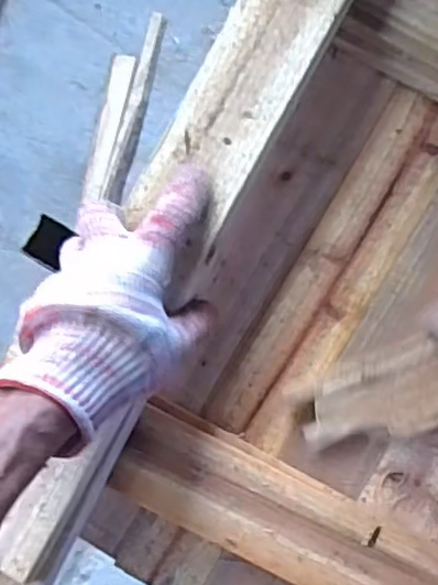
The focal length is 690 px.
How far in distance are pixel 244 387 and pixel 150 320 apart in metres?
0.117

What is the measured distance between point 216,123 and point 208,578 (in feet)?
0.984

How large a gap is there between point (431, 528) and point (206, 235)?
9.69 inches

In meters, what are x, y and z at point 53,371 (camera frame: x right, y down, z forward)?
(-0.084, 0.042, 0.361)

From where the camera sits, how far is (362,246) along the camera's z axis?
0.494m

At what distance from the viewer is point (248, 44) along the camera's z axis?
1.546ft

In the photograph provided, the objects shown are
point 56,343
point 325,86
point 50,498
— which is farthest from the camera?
point 325,86

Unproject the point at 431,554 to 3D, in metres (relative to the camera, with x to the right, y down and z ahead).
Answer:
(0.136, 0.167, 0.410)

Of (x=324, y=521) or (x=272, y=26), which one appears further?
(x=272, y=26)

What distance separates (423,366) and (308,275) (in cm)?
10.5

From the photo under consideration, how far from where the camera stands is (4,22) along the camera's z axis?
1859 millimetres

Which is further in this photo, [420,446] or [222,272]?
[222,272]

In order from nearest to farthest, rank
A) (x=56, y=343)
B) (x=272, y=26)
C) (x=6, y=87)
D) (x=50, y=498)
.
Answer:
(x=56, y=343)
(x=50, y=498)
(x=272, y=26)
(x=6, y=87)

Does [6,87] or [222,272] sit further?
[6,87]

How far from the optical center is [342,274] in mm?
492

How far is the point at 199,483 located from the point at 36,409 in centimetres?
14.5

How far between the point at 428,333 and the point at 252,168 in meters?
0.155

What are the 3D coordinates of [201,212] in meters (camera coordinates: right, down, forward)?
(-0.009, -0.045, 0.432)

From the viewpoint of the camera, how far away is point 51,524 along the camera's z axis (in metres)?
0.418

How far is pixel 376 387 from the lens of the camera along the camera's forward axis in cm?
44.9

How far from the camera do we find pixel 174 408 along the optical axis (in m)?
0.464

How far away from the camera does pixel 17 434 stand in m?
0.325

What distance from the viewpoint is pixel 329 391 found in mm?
453
